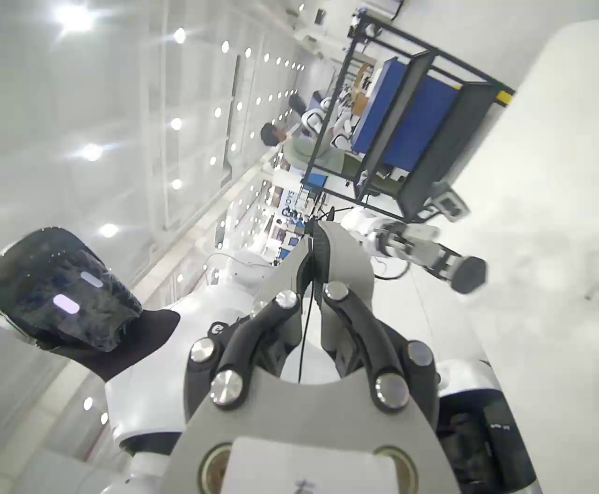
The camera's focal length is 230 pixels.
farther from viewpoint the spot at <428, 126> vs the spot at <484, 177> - The spot at <428, 126>
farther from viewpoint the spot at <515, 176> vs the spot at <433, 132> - The spot at <433, 132>
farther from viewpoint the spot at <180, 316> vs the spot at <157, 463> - The spot at <180, 316>
